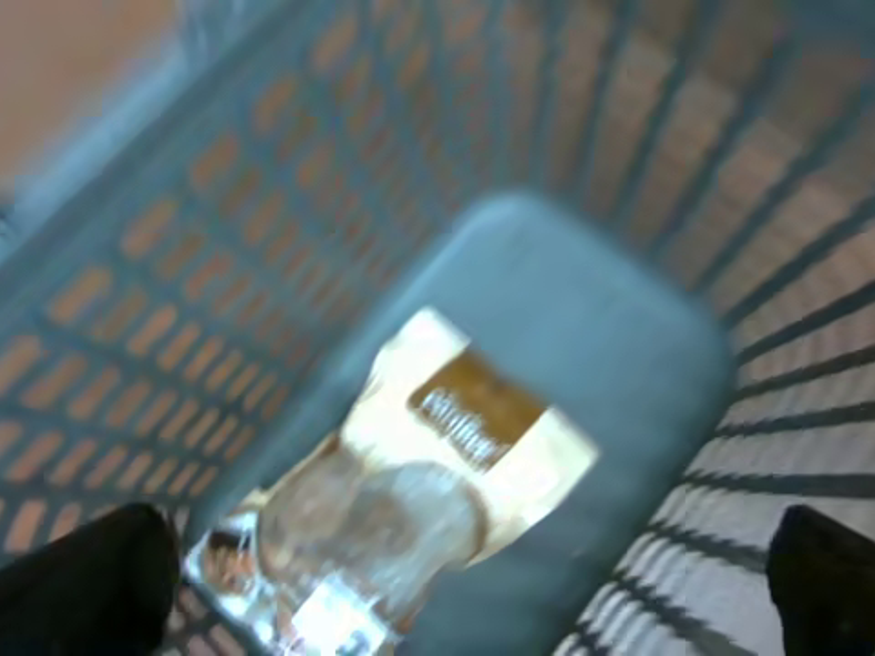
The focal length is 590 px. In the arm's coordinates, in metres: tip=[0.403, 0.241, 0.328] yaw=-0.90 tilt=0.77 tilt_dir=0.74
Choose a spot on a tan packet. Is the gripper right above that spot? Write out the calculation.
Tan packet: at (418, 476)
Where the gripper would land: (479, 525)
Error right in the picture ≈ -0.040 m
Error up in the picture ≈ 0.030 m
Picture right, in the arm's axes = (cos(yaw), sin(yaw)) = (cos(-0.90), sin(-0.90)) = (0.622, -0.783)
Picture up, in the arm's axes = (-sin(yaw), cos(yaw)) = (0.783, 0.622)
Move = error right × picture right + error up × picture up = -0.040 × (0.622, -0.783) + 0.030 × (0.783, 0.622) = (-0.001, 0.050) m
Target = tip + move = (0.403, 0.241) + (-0.001, 0.050) = (0.402, 0.291) m
Distance to move = √((-0.001)² + 0.050²) = 0.050 m
Lined up (within 0.02 m)? 0.050 ≥ 0.02, so no
